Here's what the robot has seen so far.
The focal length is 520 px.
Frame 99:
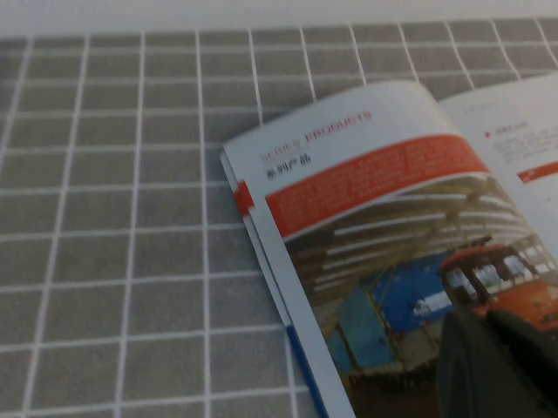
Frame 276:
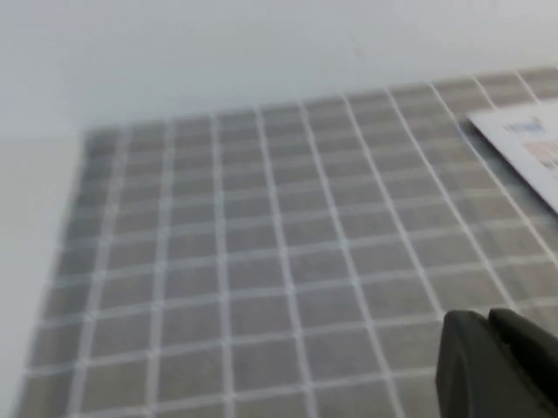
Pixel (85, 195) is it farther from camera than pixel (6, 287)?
yes
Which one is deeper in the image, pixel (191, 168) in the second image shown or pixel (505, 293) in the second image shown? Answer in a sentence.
Pixel (191, 168) in the second image shown is the more distant one.
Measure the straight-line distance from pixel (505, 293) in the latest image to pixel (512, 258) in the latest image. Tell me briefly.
Roughly 37 mm in a straight line.
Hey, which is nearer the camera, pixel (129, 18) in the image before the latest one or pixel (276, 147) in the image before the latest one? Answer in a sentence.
Pixel (276, 147) in the image before the latest one is nearer the lens.
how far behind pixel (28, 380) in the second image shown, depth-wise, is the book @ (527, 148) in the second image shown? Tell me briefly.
138 mm.
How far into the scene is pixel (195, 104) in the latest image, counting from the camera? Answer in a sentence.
That's 574 mm.
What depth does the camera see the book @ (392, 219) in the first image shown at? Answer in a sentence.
It's roughly 337 mm from the lens.
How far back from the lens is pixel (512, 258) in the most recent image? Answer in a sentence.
It's roughly 386 mm from the lens.
